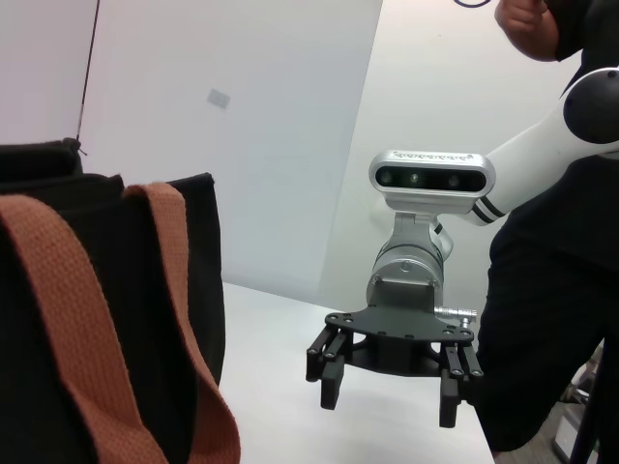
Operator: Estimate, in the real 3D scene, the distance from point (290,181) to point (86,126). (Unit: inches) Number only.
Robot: 12.5
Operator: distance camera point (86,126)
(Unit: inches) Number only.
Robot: 35.1
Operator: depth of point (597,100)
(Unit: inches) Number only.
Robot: 19.0
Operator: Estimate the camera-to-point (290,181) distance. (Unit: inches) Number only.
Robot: 35.0
